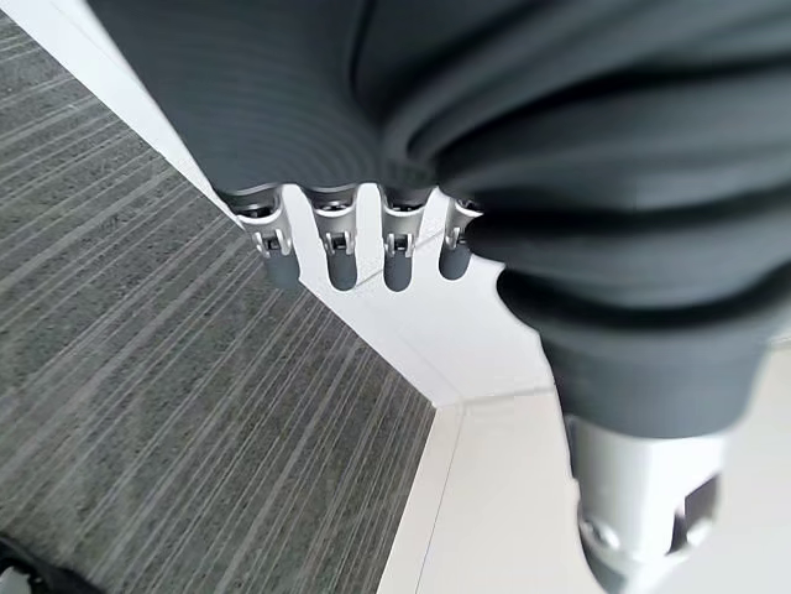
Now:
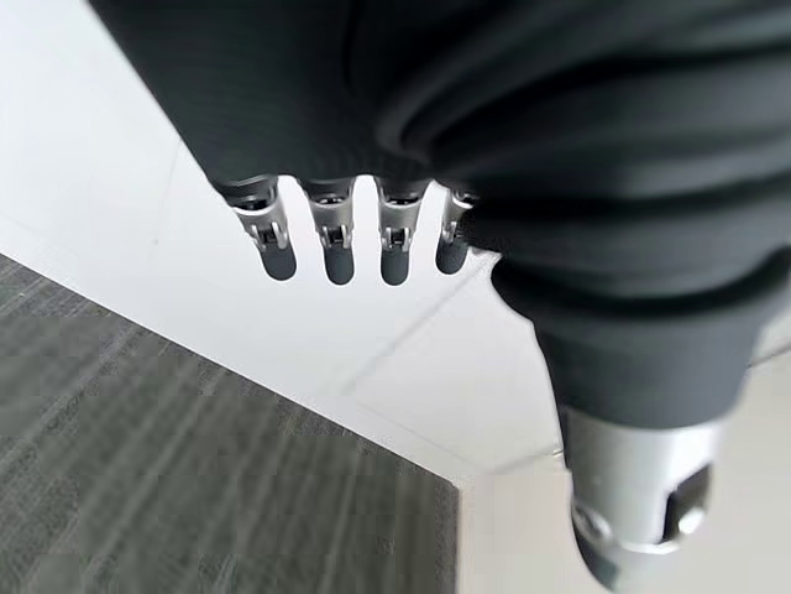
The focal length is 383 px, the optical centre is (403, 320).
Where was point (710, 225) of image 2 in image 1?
on the gripper
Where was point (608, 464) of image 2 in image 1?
on the gripper
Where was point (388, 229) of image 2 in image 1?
on the gripper
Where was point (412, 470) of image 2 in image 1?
[397, 379]
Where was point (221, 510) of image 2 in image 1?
[222, 358]
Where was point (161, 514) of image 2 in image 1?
[168, 345]
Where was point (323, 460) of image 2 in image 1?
[320, 345]
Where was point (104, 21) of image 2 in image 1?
on the gripper
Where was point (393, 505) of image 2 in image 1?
[374, 402]
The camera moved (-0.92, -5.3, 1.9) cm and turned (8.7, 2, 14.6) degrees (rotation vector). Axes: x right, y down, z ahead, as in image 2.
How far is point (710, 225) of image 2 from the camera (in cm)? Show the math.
Same point in image 1: it moves with the camera, so can't triangulate
Depth ≈ 5.1 cm
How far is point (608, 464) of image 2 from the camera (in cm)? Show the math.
Same point in image 1: it moves with the camera, so can't triangulate
Depth ≈ 8.1 cm
